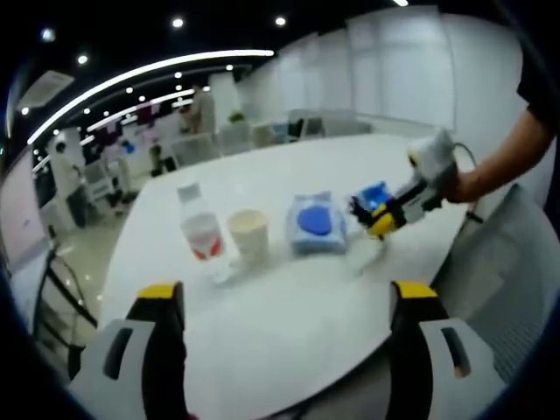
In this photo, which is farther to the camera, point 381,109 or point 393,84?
point 381,109

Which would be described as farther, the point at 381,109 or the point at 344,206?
the point at 381,109

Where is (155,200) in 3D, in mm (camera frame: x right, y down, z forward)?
(-538, -26, 628)

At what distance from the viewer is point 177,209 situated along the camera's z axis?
1.791ft

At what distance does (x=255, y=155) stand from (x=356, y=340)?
106.0cm

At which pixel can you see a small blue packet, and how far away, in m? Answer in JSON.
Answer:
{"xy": [375, 194], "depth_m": 0.487}

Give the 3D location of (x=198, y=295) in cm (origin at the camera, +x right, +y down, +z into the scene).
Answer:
(-14.9, 15.0, 26.6)

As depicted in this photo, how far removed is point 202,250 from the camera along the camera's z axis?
247mm

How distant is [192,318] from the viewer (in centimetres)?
22.3

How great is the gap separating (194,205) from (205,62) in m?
5.68

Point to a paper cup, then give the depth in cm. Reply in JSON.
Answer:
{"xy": [248, 235], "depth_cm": 29.2}

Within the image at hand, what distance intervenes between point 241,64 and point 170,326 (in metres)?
6.28

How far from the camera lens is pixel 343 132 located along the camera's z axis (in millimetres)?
1661

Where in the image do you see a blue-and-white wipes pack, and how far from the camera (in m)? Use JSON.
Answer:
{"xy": [317, 225], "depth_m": 0.402}

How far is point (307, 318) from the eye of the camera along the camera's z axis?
0.23m

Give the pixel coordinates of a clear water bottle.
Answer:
[199, 229]

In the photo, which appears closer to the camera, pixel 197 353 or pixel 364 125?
pixel 197 353

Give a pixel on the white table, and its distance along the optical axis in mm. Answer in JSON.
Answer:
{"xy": [290, 332], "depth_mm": 209}

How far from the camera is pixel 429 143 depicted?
19.8cm

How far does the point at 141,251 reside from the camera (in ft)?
1.18

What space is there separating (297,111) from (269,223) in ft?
10.59

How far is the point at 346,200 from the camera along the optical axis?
0.52 meters
